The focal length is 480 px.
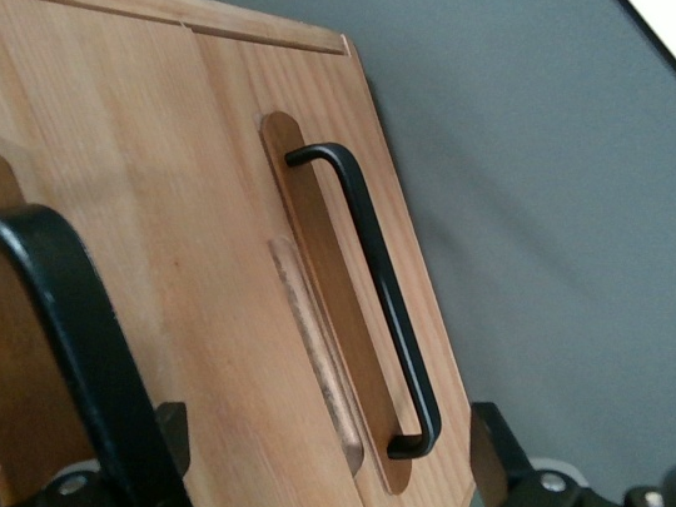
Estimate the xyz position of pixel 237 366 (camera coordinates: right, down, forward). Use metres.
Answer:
(-0.037, 0.041, 0.179)

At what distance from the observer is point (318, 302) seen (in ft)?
0.754

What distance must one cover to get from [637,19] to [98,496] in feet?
1.051

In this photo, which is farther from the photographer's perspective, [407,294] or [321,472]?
[407,294]

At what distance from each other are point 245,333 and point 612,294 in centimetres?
24.2

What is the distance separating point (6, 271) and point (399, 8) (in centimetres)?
28.8

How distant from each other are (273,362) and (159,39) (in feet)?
0.436

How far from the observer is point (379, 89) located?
0.341 m

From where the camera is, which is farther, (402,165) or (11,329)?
(402,165)

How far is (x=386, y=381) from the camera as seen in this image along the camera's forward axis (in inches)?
10.30

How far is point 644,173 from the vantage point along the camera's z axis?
276 millimetres

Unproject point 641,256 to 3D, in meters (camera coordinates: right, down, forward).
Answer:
(0.187, 0.002, 0.289)

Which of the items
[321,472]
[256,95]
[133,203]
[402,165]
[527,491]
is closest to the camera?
[527,491]

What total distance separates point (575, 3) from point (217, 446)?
294 mm

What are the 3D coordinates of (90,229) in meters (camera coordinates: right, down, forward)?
(-0.073, -0.007, 0.145)

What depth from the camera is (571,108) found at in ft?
0.936

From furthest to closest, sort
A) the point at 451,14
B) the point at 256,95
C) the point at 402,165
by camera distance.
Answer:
the point at 402,165 → the point at 451,14 → the point at 256,95

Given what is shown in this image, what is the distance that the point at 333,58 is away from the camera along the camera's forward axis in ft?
1.005

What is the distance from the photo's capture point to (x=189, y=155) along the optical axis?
18.3 cm

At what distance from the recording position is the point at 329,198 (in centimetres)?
25.6

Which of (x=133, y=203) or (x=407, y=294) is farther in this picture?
(x=407, y=294)

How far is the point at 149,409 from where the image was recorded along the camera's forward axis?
9.8 centimetres

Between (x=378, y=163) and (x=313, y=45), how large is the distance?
0.087 metres
